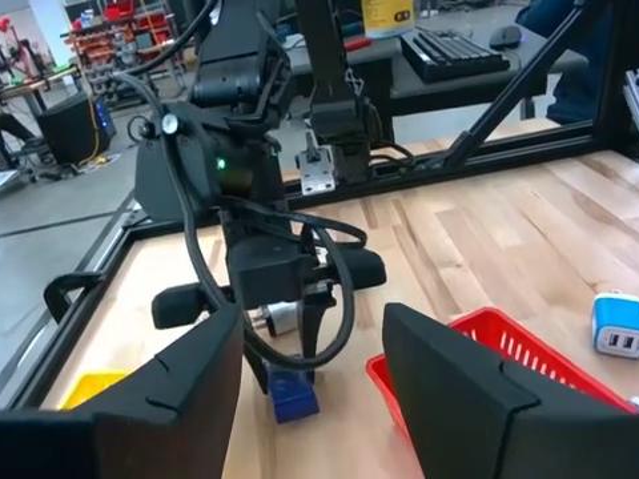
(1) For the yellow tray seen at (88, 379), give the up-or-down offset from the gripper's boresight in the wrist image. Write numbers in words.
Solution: down by seventeen centimetres
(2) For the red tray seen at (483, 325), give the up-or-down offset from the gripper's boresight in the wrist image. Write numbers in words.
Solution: down by eleven centimetres
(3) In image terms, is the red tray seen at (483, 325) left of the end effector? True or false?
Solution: false
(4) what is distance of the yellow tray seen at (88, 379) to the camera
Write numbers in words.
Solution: thirty-six centimetres
